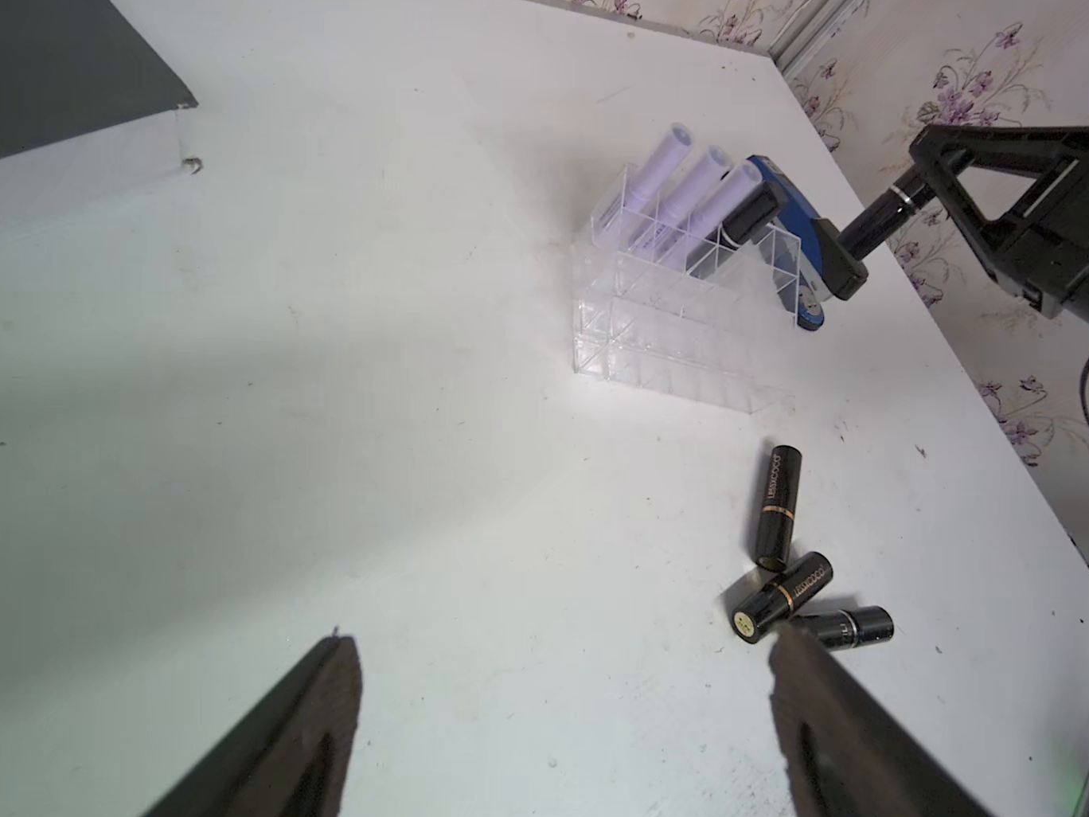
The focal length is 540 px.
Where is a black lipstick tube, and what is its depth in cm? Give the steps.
Position in the image: (782, 478)
Opposite edges: (768, 570), (786, 446)
Apparent size = √((786 - 768)² + (570 - 446)²) = 125 px
Actual size ≈ 7.9 cm
Depth = focal length · actual size / apparent size = 540 · 7.9 / 125 = 34.1 cm
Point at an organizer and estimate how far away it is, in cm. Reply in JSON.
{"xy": [708, 313], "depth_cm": 40.6}
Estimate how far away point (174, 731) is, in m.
0.180
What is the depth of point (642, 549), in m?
0.295
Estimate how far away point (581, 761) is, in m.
0.235
